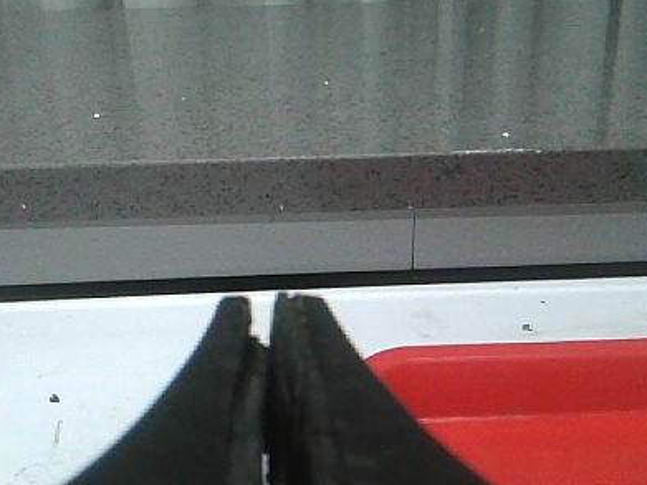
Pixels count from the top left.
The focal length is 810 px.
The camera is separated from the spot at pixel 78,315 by 20.9 inches.
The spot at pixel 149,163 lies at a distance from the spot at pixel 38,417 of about 6.7 inches.
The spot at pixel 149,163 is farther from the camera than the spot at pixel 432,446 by 17.1 inches.
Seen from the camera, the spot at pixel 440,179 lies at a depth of 20.9 inches.
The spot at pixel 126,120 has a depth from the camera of 23.6 inches.
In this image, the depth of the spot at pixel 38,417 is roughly 17.1 inches.
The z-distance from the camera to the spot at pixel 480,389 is 16.9 inches.
